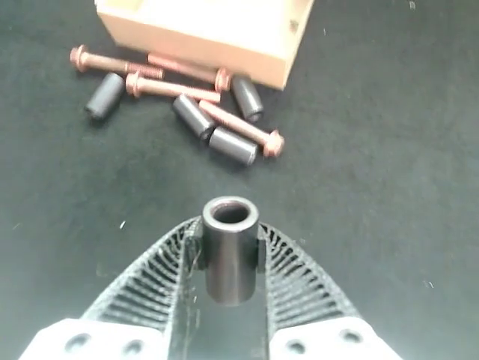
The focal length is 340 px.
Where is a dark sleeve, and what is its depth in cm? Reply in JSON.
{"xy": [230, 259], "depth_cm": 11.2}
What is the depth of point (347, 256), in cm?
24.4
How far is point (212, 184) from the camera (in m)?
0.262
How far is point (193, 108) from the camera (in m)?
0.265
